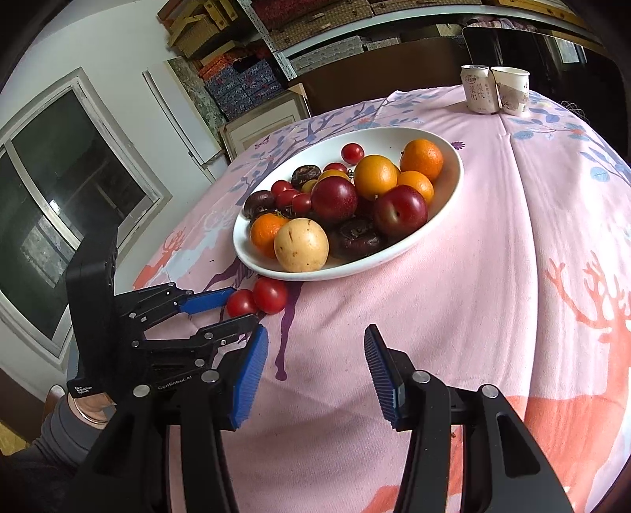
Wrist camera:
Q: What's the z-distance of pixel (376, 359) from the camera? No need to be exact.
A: 97 mm
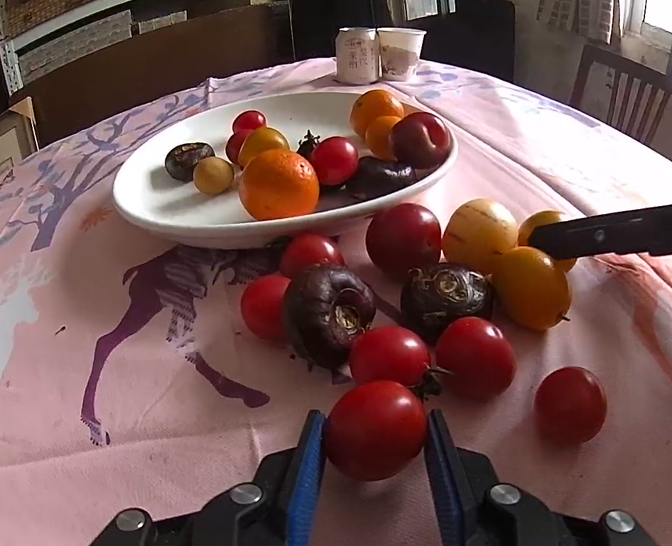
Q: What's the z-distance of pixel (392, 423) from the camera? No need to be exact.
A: 101 mm
